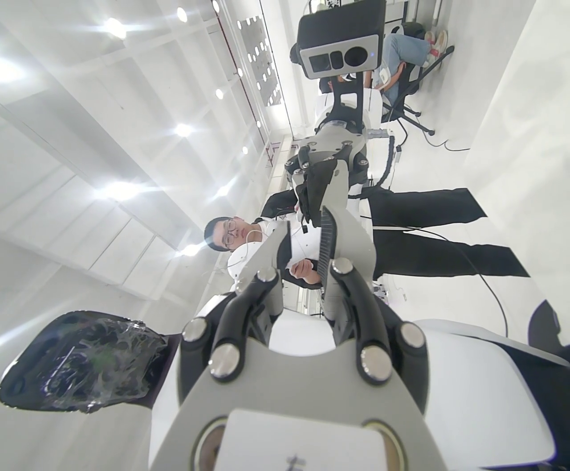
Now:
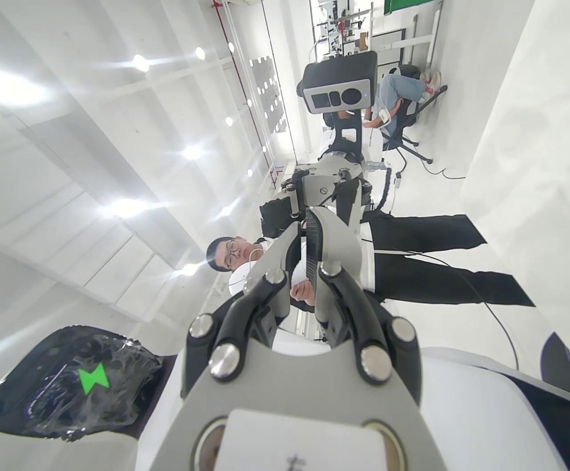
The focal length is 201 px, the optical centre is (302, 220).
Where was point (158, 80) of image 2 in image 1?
[138, 48]
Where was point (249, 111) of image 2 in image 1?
[240, 81]
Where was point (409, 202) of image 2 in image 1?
[410, 175]
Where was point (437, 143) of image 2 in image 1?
[440, 112]
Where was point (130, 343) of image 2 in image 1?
[134, 325]
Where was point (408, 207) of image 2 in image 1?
[408, 180]
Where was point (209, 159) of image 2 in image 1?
[201, 136]
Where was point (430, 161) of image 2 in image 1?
[432, 133]
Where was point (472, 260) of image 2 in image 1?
[469, 233]
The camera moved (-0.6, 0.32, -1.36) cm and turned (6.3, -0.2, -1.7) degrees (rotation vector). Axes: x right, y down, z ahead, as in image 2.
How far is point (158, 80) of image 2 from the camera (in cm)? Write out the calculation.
Match in image 1: (138, 48)
Lens distortion: small
Without the rotation = (138, 48) rotated by (-6.3, 0.2, 1.7) degrees = (157, 79)
Parallax in x = 157 - 158 = -1 px, too small to triangulate
Depth by eye ≈ 373.7 cm
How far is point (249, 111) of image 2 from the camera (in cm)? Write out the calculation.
Match in image 1: (240, 81)
Lens distortion: small
Without the rotation = (240, 81) rotated by (-6.3, 0.2, 1.7) degrees = (248, 110)
Parallax in x = 248 - 249 = -1 px, too small to triangulate
Depth by eye ≈ 605.9 cm
